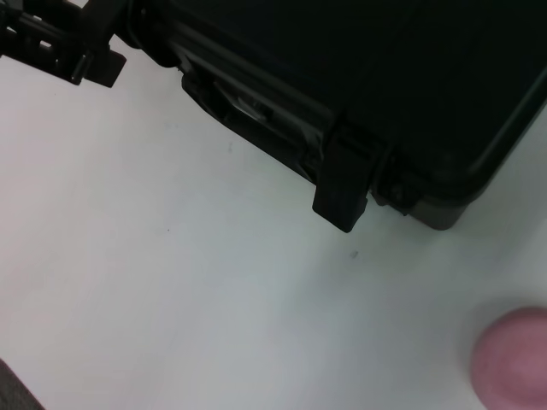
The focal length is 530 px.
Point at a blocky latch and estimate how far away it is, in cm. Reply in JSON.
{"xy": [341, 184], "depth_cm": 24.2}
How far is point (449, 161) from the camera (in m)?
0.23
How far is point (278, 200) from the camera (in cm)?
35.5
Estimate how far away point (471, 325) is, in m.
0.31
